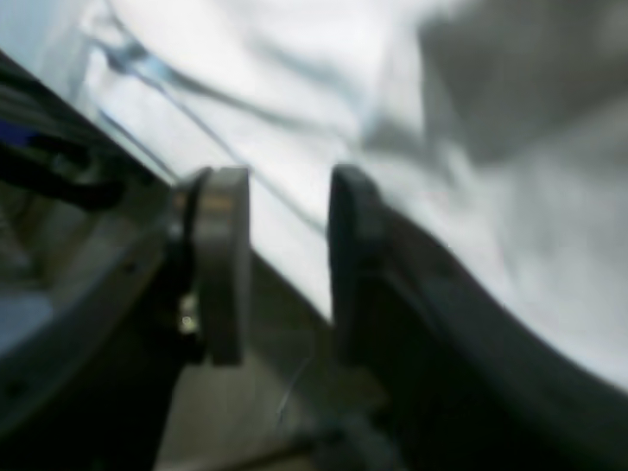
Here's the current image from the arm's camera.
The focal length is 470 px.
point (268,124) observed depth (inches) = 11
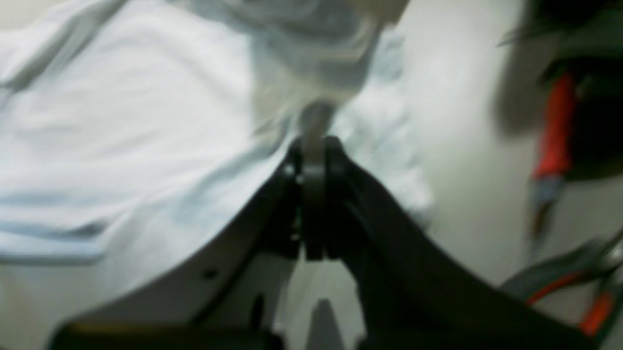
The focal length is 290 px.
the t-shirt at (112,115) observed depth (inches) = 13
